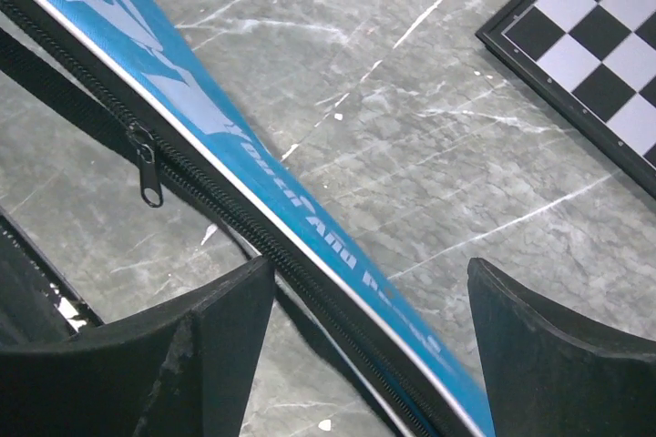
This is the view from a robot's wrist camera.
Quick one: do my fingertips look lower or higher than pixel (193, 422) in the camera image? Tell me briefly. The fingertips are higher in the camera image.
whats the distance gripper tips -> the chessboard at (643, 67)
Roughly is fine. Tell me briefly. Roughly 29 centimeters.
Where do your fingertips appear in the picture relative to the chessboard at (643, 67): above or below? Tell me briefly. The fingertips appear below the chessboard at (643, 67) in the picture.
